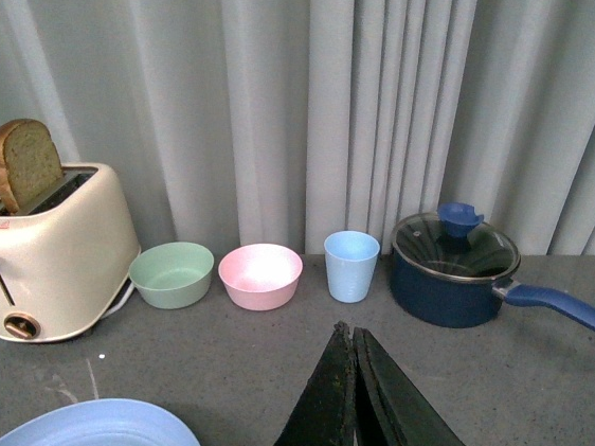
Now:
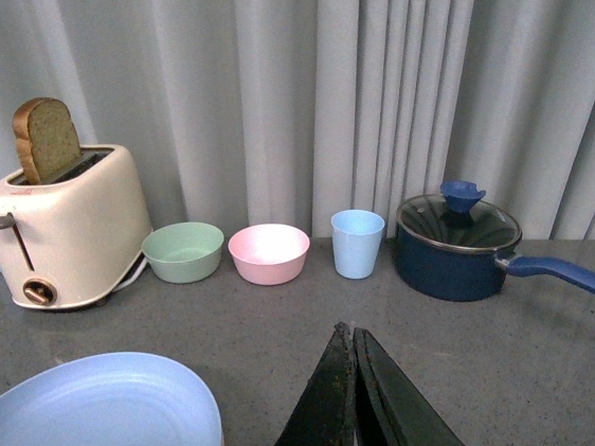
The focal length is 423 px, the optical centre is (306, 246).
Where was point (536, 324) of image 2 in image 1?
[533, 353]
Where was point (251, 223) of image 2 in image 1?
[242, 242]
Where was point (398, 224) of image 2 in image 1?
[393, 247]
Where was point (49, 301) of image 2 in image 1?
[32, 335]
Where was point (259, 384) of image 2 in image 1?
[251, 425]
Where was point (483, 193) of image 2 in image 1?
[481, 218]
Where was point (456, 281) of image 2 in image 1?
[453, 308]
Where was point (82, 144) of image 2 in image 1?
[63, 163]
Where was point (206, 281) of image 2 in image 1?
[196, 305]
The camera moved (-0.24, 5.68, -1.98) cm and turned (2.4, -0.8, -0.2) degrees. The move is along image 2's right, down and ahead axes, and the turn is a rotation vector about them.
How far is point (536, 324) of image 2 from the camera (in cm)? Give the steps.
In image 1: (533, 353)
Lens distortion: small
Without the rotation = (533, 353) rotated by (-2.4, 0.8, 0.2) degrees = (543, 374)
Disparity in y = 374 − 324 = 50 px
Pixels from centre = 374 − 246 = 128 px
Depth = (focal length × move down − pixels from centre × move ahead) ÷ disparity = (423 × 5.68 − 128 × (-1.98)) ÷ 50 = (2402.64 − (-253.44)) ÷ 50 = 2656.08 ÷ 50 = 53.1 cm
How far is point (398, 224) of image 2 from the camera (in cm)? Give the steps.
In image 1: (393, 247)
Lens distortion: small
Without the rotation = (393, 247) rotated by (-2.4, 0.8, 0.2) degrees = (399, 265)
Disparity in y = 265 − 224 = 41 px
Pixels from centre = 265 − 246 = 19 px
Depth = (focal length × move down − pixels from centre × move ahead) ÷ disparity = (423 × 5.68 − 19 × (-1.98)) ÷ 41 = (2402.64 − (-37.62)) ÷ 41 = 2440.26 ÷ 41 = 59.5 cm
